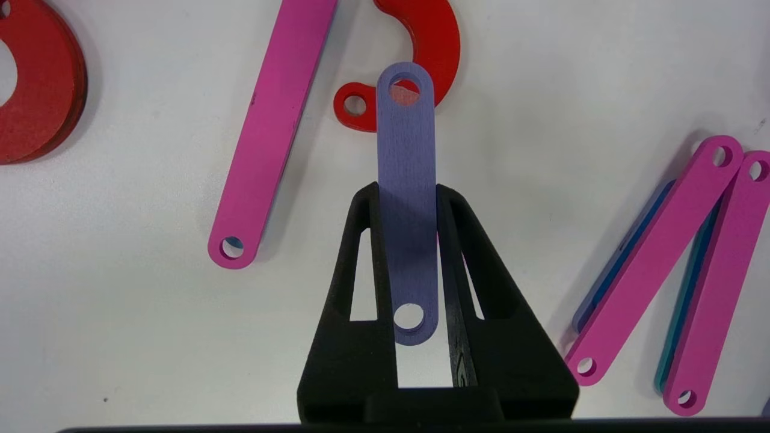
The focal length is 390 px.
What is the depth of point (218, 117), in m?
0.163
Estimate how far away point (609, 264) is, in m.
0.185
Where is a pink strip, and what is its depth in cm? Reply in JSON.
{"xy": [270, 126], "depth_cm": 15.5}
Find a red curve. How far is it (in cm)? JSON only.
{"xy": [436, 41], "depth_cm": 16.3}
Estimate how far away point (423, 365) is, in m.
0.183
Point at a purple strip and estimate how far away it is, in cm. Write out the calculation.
Location: (406, 180)
Endpoints: (404, 62), (410, 345)
Span in the image = sqrt((410 - 404)^2 + (345 - 62)^2) = 283 px
Physical span ≈ 8.9 cm
Distance from the camera = focal length * physical span / span in the image = 390 * 8.9 / 283 = 12.3 cm
